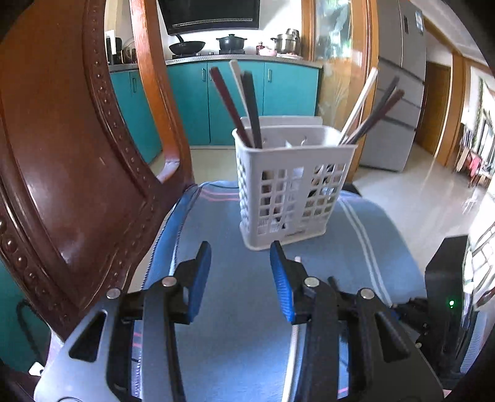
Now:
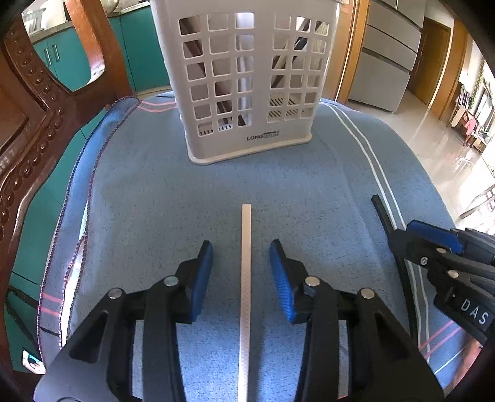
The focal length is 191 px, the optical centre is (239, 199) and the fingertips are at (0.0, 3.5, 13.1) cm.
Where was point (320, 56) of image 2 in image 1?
[337, 185]
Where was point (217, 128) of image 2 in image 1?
[269, 230]
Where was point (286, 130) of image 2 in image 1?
[309, 229]
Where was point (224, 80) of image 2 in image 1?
[279, 206]
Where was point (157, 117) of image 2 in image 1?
[215, 206]
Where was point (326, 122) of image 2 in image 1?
[337, 217]
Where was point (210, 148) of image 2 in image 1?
[261, 241]
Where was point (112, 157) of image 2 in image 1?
[187, 238]
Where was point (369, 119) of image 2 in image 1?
[369, 209]
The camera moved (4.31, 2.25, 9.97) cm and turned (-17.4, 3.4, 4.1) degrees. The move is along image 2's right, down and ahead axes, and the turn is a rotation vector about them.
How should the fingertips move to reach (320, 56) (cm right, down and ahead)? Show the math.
Same point in image 1: (337, 185)
Lens distortion: too large to triangulate
Depth ≈ 11.1 cm
Right of the camera ≈ 6.6 cm
Down from the camera ≈ -11.5 cm
Offset = (right, down, depth) - fingertips = (6.6, -11.5, 11.1) - (0.0, 3.5, 13.1) = (6.6, -15.0, -2.0) cm
Between the fingers? no
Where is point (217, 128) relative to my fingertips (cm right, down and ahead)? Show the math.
Same point in image 1: (269, 230)
Lens distortion: too large to triangulate
Depth ≈ 15.0 cm
Right of the camera ≈ -1.8 cm
Down from the camera ≈ -5.9 cm
Offset = (right, down, depth) - fingertips = (-1.8, -5.9, 15.0) - (0.0, 3.5, 13.1) = (-1.8, -9.4, 1.9) cm
Between the fingers? no
